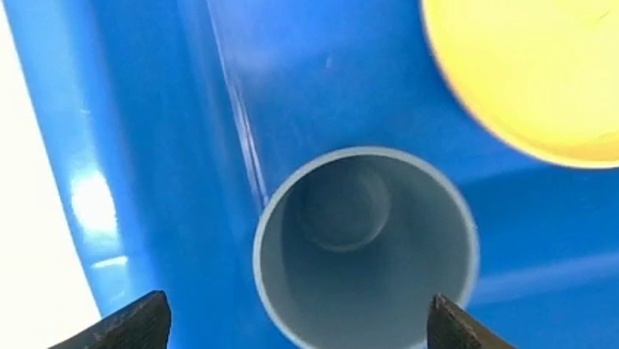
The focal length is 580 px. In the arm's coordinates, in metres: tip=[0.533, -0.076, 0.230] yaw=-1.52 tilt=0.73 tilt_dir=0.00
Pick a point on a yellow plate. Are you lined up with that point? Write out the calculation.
Yellow plate: pixel (605, 15)
Going straight down, the gripper lands at: (294, 217)
Error right in the image: about 0.173 m
Error up in the image: about 0.113 m
Image right, in the arm's axes = (cos(yaw), sin(yaw)) = (cos(-1.52), sin(-1.52)) = (0.051, -0.999)
Image up, in the arm's axes = (-sin(yaw), cos(yaw)) = (0.999, 0.051)
Move = error right * image right + error up * image up = 0.173 * (0.051, -0.999) + 0.113 * (0.999, 0.051) = (0.122, -0.167) m
Target = tip + move = (0.533, -0.076) + (0.122, -0.167) = (0.655, -0.243) m
Length of the move = sqrt(0.122^2 + (-0.167)^2) = 0.207 m
Lined up (within 0.02 m)? 0.207 >= 0.02, so no
